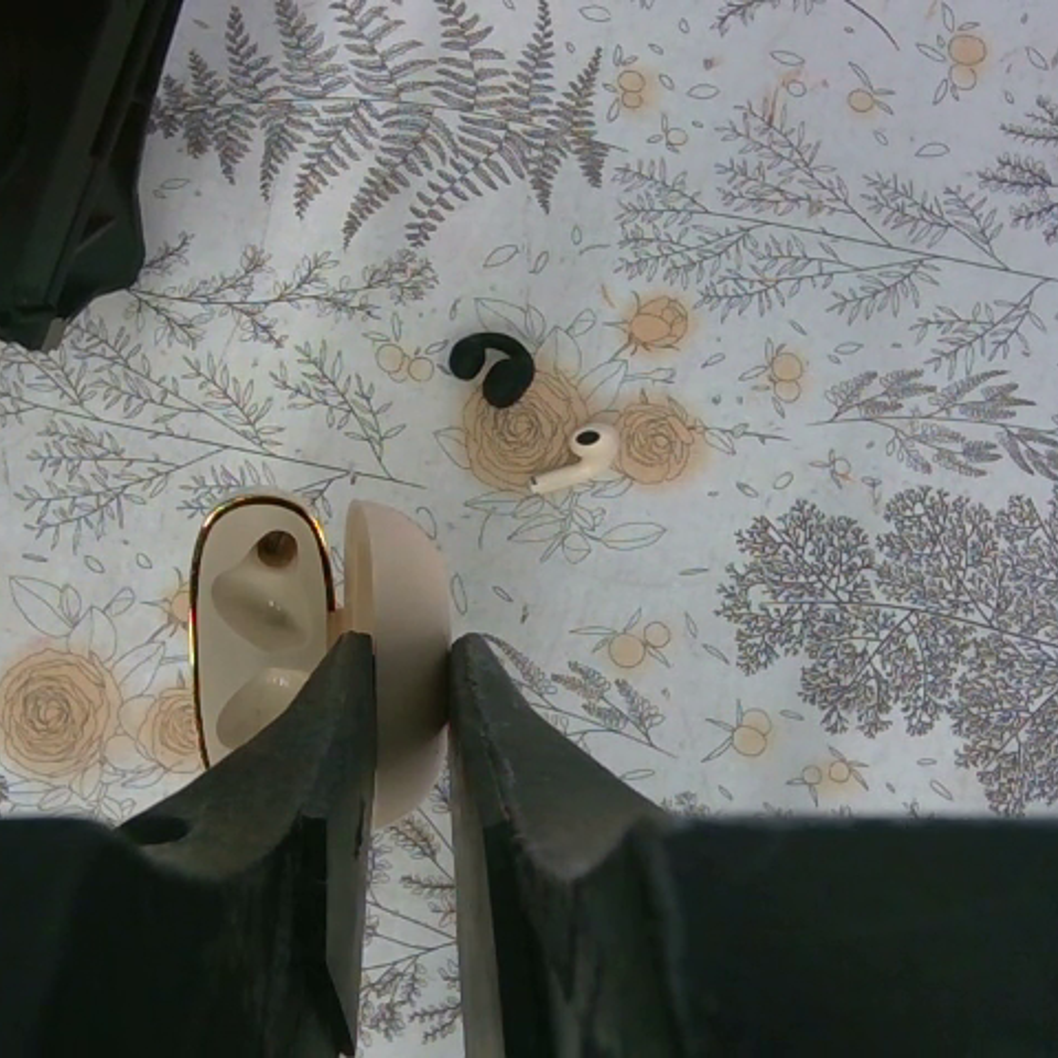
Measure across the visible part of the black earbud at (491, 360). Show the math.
Actual size ≈ 2.6 cm
Endpoints: (463, 337), (525, 390)
Apparent size = sqrt((525 - 463)^2 + (390 - 337)^2) = 82 px
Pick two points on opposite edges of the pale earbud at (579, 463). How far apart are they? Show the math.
Actual size ≈ 2.6 cm
Endpoints: (556, 491), (610, 430)
Apparent size = sqrt((610 - 556)^2 + (491 - 430)^2) = 81 px
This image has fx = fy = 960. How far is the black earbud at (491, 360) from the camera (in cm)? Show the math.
Depth = focal length * actual size / apparent size = 960 * 2.6 / 82 = 30.4 cm
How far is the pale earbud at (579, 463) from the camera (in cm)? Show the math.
Depth = focal length * actual size / apparent size = 960 * 2.6 / 81 = 30.8 cm
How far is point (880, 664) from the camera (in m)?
0.303
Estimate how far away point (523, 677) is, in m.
0.300
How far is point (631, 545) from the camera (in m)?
0.304
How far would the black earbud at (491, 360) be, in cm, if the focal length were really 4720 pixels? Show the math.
Depth = focal length * actual size / apparent size = 4720 * 2.6 / 82 = 149.7 cm
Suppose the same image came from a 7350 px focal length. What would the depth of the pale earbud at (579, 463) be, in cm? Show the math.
Depth = focal length * actual size / apparent size = 7350 * 2.6 / 81 = 235.9 cm
